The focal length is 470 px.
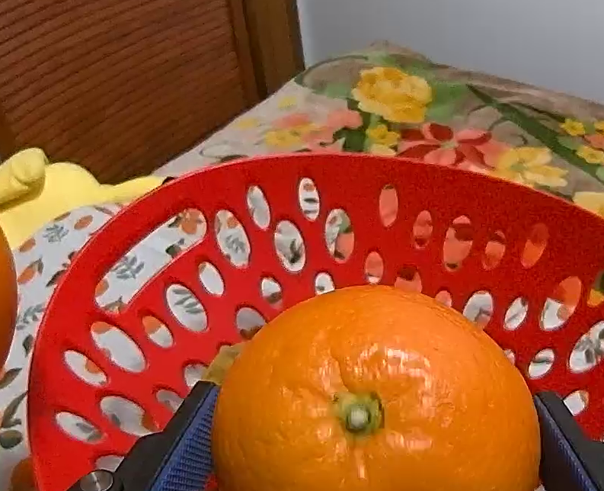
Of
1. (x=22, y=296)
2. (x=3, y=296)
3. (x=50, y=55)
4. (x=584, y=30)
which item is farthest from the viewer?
(x=584, y=30)

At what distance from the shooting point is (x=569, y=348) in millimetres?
174

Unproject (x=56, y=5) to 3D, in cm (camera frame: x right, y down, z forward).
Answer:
(-49.4, -45.9, 73.6)

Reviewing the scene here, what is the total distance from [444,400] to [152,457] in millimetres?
57

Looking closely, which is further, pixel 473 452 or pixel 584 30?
pixel 584 30

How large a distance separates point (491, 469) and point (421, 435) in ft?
0.050

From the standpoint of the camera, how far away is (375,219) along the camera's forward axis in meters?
0.242

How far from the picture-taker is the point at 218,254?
0.235 meters

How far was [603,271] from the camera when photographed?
16.7 cm

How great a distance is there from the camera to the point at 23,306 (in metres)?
0.341

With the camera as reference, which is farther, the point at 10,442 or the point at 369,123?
the point at 369,123

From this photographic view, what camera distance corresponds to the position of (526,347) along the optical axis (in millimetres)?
195

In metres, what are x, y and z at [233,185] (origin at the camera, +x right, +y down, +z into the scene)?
(-0.035, -0.030, 0.235)

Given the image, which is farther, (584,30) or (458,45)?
(458,45)

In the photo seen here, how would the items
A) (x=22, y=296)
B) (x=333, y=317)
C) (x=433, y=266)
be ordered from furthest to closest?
(x=22, y=296) > (x=433, y=266) > (x=333, y=317)

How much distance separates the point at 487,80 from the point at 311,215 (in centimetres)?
107.8

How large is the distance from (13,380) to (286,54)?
2.143 m

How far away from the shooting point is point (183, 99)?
108.8 cm

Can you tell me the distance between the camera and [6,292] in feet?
0.373

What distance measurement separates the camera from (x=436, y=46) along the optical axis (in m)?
1.888

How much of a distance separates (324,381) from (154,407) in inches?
5.47

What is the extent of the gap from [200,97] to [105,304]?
0.915 metres

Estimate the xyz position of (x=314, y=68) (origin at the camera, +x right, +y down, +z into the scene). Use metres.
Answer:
(0.024, -0.477, 1.205)
